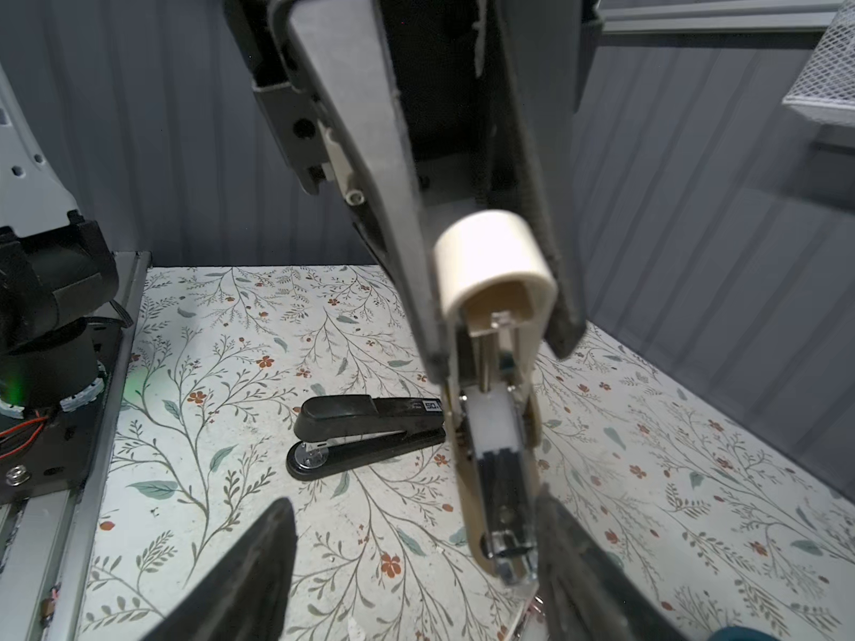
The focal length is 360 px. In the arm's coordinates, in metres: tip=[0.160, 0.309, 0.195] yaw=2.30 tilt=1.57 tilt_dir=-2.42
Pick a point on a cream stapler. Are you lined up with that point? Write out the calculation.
Cream stapler: at (495, 260)
Where the gripper would land, going straight down: (412, 517)
Offset right in the picture ≈ -0.001 m
Offset up in the picture ≈ -0.002 m
Picture right, in the arm's axes = (cos(yaw), sin(yaw)) = (cos(2.30), sin(2.30)) = (-0.666, 0.746)
Picture up, in the arm's axes = (-sin(yaw), cos(yaw)) = (-0.746, -0.666)
Move = offset right × picture right + offset up × picture up = -0.001 × (-0.666, 0.746) + (-0.002) × (-0.746, -0.666) = (0.002, 0.001) m
Target = tip + move = (0.160, 0.309) + (0.002, 0.001) = (0.162, 0.310) m
Distance to move = √(0.002² + 0.001²) = 0.002 m
Lined up (within 0.02 m)? 0.002 < 0.02, so yes
